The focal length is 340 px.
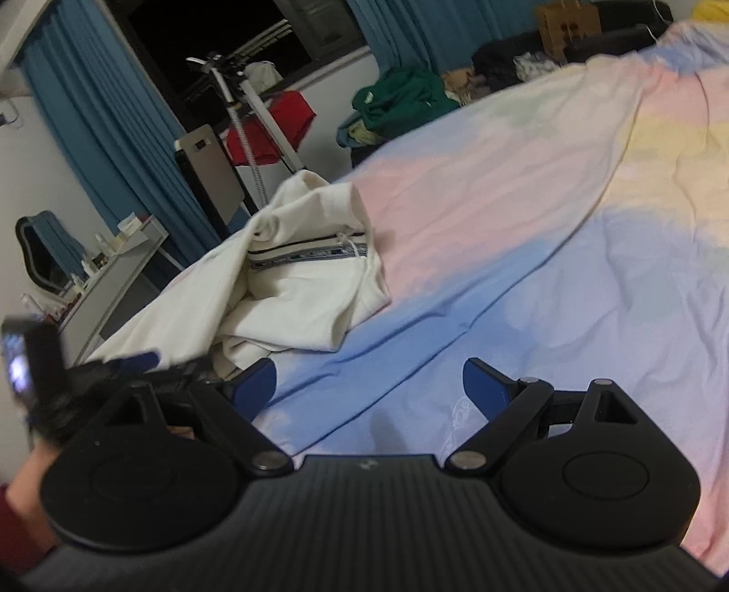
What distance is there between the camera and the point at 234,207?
120.6cm

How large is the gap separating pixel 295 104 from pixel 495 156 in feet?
3.681

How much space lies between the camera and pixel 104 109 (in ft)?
4.360

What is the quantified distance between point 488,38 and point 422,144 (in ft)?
4.686

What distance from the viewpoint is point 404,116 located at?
1166 mm

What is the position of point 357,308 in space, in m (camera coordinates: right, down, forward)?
(-0.012, 0.020, 0.324)

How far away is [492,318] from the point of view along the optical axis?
24.9 centimetres

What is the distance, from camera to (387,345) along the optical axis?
27.9 cm

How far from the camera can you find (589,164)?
1.046 ft

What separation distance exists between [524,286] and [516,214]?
102mm

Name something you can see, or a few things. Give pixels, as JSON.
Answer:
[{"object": "garment", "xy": [296, 301]}]

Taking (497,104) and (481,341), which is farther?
(497,104)

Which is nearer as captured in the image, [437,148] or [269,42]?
[437,148]

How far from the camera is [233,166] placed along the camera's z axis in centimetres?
129.0

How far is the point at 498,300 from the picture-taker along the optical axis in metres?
0.258

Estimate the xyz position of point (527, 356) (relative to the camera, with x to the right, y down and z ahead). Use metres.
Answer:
(0.107, 0.047, 0.211)

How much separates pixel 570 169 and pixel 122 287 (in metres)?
1.762

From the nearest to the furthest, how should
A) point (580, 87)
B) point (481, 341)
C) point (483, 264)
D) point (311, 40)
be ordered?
point (481, 341) < point (483, 264) < point (580, 87) < point (311, 40)
